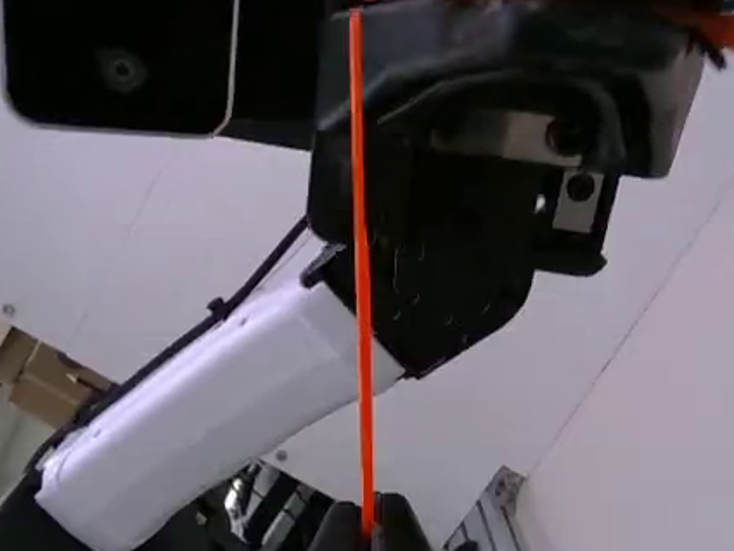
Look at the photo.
What's the z-distance of pixel [66, 517] from the camera? No need to be exact.
Answer: About 0.30m.
Is pixel [338, 484] farther from the camera than pixel [115, 116]? True or false?
Answer: True
Depth comparison between pixel [354, 406] and pixel [660, 77]: which is farther?
Answer: Pixel [354, 406] is farther.
does pixel [146, 248] sit further than 2m away from the lens
True or false?
Answer: False
Camera-to-pixel [554, 35] range? No need to be exact.
Answer: Depth: 0.06m.
distance from pixel [115, 116] to pixel [146, 248]? No need to be exact.
Answer: Just about 0.73m.
